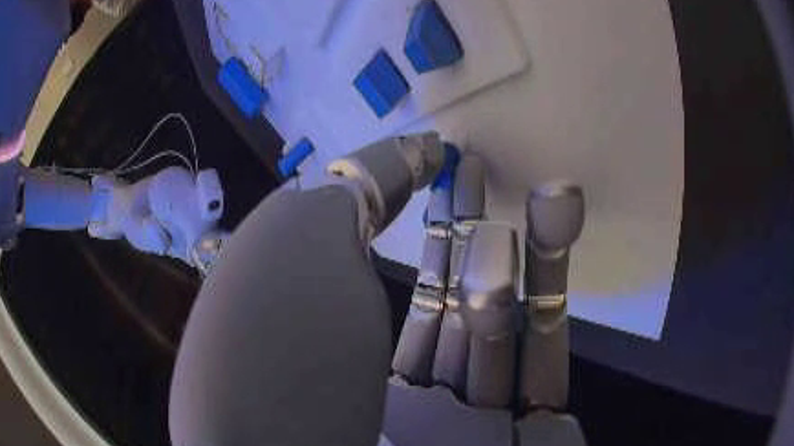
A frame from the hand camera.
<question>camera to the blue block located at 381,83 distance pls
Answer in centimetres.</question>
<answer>Approximately 10.7 centimetres</answer>
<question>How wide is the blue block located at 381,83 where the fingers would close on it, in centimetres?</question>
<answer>Approximately 2.0 centimetres</answer>
